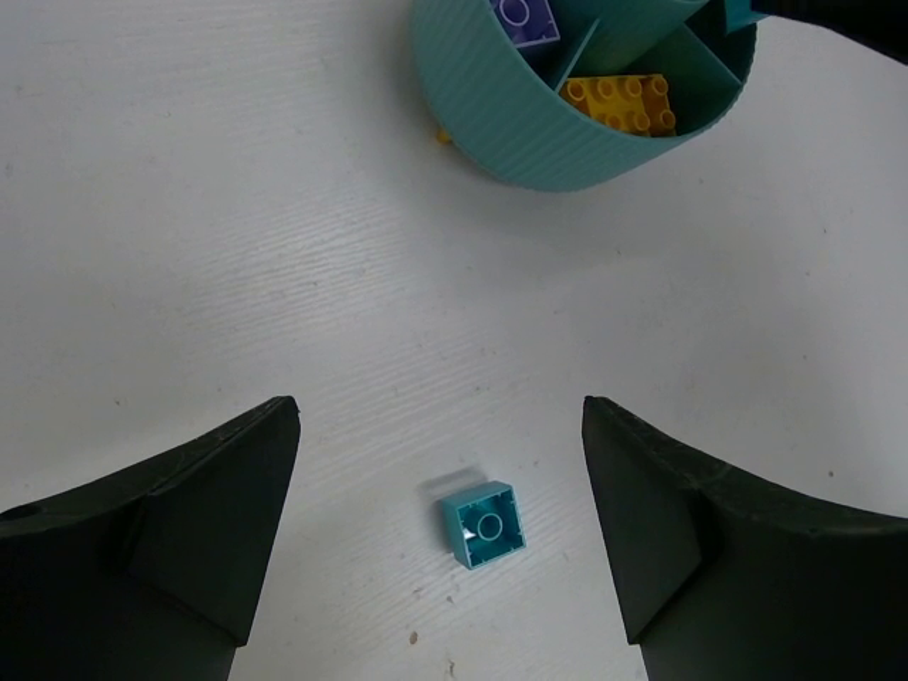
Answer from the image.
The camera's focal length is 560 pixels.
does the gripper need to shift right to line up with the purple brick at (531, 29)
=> Yep.
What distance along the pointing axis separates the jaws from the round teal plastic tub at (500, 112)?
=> Something like 13.7 cm.
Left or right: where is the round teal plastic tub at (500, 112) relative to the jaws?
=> Should be right.
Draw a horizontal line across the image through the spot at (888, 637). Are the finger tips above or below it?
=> In the image, the finger tips are above the spot at (888, 637).
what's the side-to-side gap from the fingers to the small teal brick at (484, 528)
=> My estimate is 1.9 cm right.
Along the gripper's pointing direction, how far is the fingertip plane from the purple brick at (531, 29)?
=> About 16.1 cm.
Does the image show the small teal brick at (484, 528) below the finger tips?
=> Yep.
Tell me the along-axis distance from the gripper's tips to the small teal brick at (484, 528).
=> Close to 2.2 cm.
